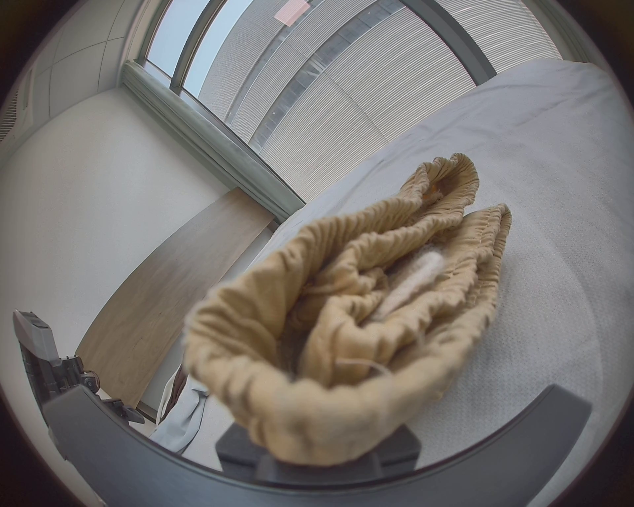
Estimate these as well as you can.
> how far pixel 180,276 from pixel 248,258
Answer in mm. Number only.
445
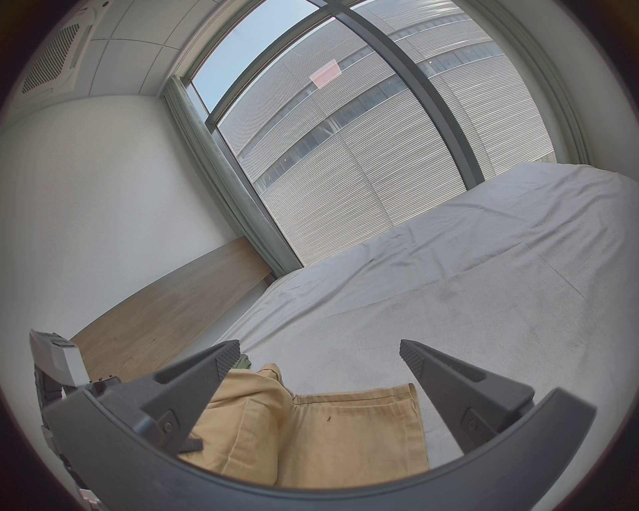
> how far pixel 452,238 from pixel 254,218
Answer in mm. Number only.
1227
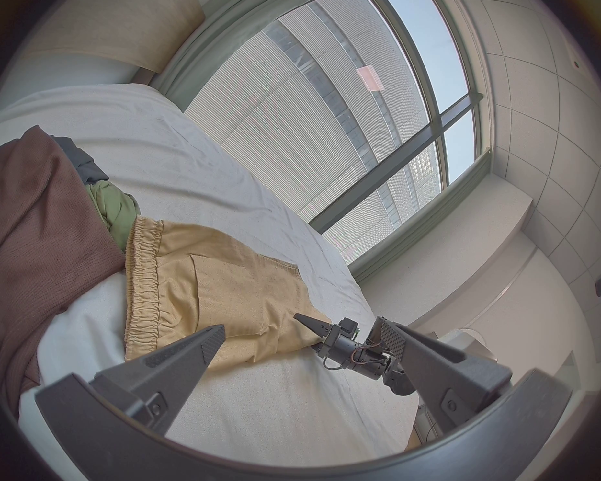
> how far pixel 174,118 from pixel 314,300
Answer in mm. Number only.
956
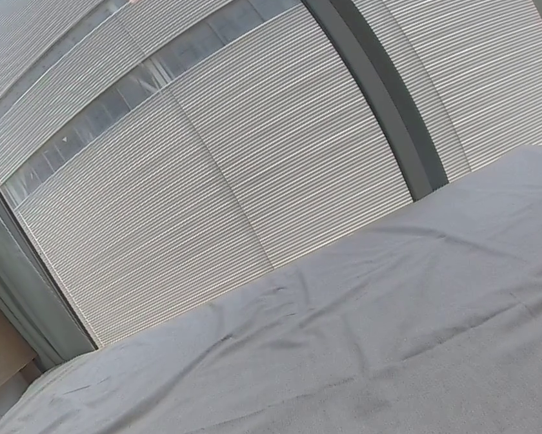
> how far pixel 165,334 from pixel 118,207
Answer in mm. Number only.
539
